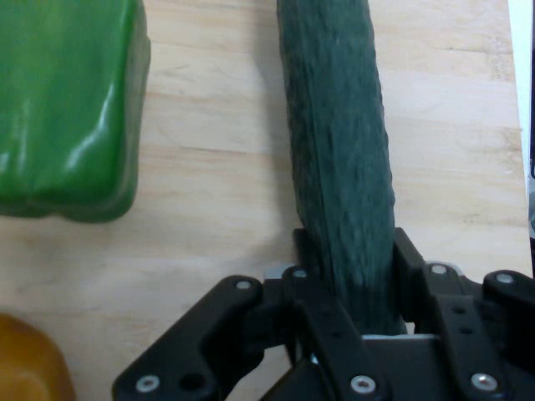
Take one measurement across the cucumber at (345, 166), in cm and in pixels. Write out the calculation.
Actual size ≈ 3.5 cm
Opposite edges: (293, 172), (389, 161)
Size in pixels = √((389 - 293)² + (172 - 161)²) = 97 px
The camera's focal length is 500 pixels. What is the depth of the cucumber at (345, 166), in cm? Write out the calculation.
Depth = focal length · actual size / size in pixels = 500 · 3.5 / 97 = 18.0 cm
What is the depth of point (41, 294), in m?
0.195
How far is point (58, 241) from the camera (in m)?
0.201
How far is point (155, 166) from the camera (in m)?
0.215
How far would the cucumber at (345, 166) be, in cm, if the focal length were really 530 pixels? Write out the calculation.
Depth = focal length · actual size / size in pixels = 530 · 3.5 / 97 = 19.1 cm
